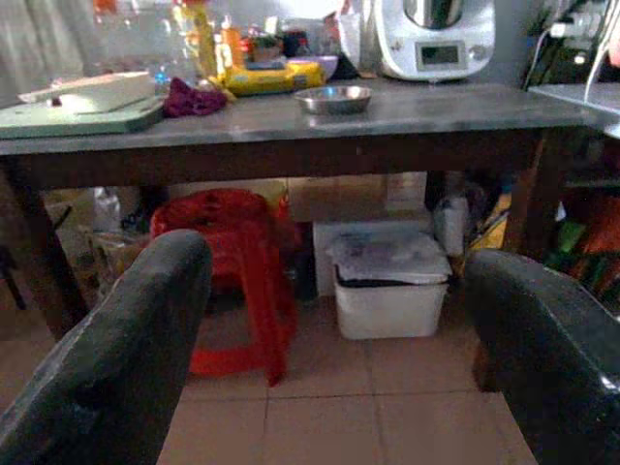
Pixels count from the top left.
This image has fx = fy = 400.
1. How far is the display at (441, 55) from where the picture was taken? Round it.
Roughly 95 centimeters from the viewpoint.
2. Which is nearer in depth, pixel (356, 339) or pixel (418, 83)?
Pixel (418, 83), I think.
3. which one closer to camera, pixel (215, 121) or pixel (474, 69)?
The closer one is pixel (215, 121).
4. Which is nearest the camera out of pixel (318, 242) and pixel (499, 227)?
Pixel (499, 227), I think.
